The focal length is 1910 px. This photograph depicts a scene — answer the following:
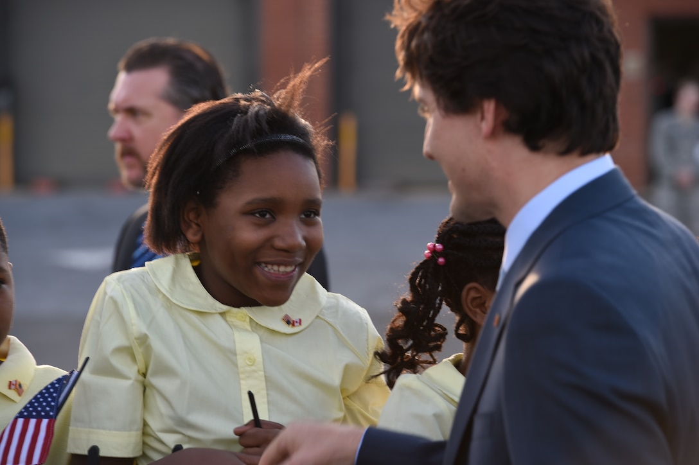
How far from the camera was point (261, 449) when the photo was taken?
457 cm

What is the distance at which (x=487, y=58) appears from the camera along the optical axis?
357cm

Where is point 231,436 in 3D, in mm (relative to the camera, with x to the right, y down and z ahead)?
(-292, 505, 4730)

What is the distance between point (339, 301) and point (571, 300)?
2246 millimetres

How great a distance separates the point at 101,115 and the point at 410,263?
593 inches

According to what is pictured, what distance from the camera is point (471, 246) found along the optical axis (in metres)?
5.11

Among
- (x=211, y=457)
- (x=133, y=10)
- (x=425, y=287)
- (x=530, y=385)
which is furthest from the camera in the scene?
(x=133, y=10)

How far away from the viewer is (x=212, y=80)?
777 centimetres

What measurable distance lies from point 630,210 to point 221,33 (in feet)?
101

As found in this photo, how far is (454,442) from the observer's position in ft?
12.0

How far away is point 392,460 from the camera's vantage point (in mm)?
4000

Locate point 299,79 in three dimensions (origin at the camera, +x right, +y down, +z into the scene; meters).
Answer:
(-0.15, -0.45, 5.59)

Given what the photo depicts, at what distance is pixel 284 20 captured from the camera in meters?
32.6

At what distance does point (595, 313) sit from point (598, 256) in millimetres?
159

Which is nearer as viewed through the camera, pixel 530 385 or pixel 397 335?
pixel 530 385

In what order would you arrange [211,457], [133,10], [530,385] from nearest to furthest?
1. [530,385]
2. [211,457]
3. [133,10]

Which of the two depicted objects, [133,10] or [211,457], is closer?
[211,457]

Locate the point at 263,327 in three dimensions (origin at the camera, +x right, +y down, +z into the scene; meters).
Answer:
(-0.23, 0.25, 5.08)

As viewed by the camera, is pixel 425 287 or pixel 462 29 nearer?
pixel 462 29

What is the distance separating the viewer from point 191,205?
5230 mm

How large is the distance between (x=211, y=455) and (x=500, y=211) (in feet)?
3.52

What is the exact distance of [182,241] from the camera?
5.32m

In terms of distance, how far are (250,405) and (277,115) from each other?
3.12 ft
